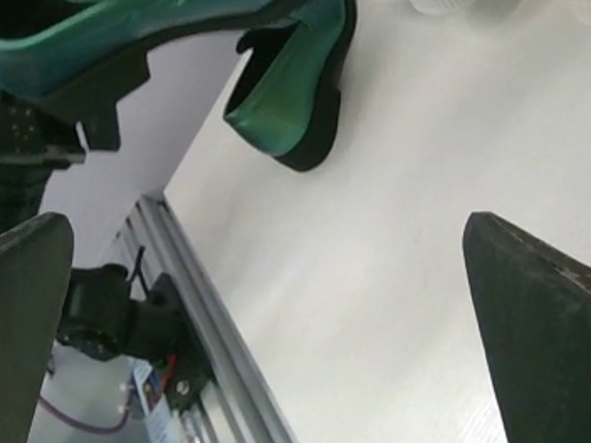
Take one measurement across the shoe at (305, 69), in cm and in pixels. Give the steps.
True span ≈ 10.0 cm
Edge pixels: (249, 60), (340, 76)
Apparent span = √((340 - 249)² + (76 - 60)²) = 92 px
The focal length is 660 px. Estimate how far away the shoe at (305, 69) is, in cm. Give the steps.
Distance from the camera = focal length · true span / apparent span = 660 · 10.0 / 92 = 71.7 cm
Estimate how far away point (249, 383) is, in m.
0.63
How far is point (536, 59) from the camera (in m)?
0.51
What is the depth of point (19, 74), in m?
0.35
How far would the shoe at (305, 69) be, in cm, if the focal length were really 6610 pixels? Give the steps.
Distance from the camera = focal length · true span / apparent span = 6610 · 10.0 / 92 = 718.5 cm
